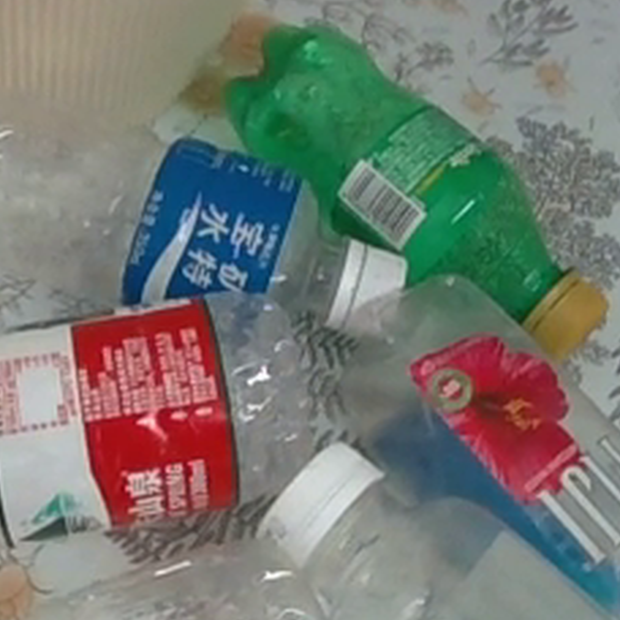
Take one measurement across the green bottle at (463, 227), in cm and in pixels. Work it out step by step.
Actual size: about 15.2 cm
Edge pixels: (263, 69), (592, 328)
Apparent size = sqrt((592 - 263)^2 + (328 - 69)^2) = 419 px
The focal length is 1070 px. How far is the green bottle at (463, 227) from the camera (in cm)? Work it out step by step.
Depth = focal length * actual size / apparent size = 1070 * 15.2 / 419 = 38.8 cm
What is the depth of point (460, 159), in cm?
37.6
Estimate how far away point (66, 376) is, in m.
0.291
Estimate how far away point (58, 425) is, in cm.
28.5
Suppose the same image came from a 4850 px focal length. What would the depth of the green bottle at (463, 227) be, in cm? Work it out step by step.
Depth = focal length * actual size / apparent size = 4850 * 15.2 / 419 = 175.9 cm
